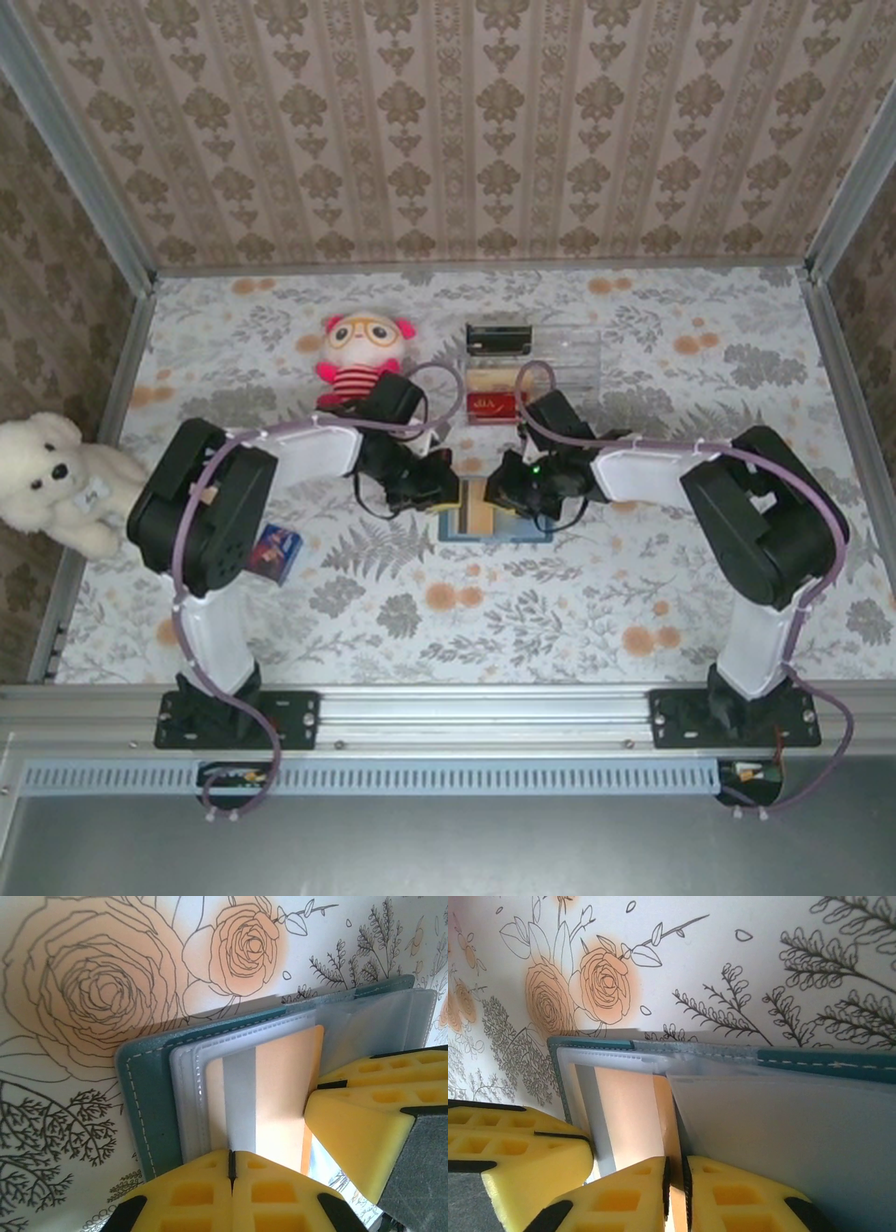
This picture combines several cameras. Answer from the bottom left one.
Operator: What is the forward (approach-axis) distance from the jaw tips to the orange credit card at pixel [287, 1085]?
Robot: Approx. 2.2 centimetres.
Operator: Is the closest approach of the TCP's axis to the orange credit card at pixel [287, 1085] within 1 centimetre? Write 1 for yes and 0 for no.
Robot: 0
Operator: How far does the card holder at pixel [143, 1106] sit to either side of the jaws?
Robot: Close to 2.5 centimetres to the left.
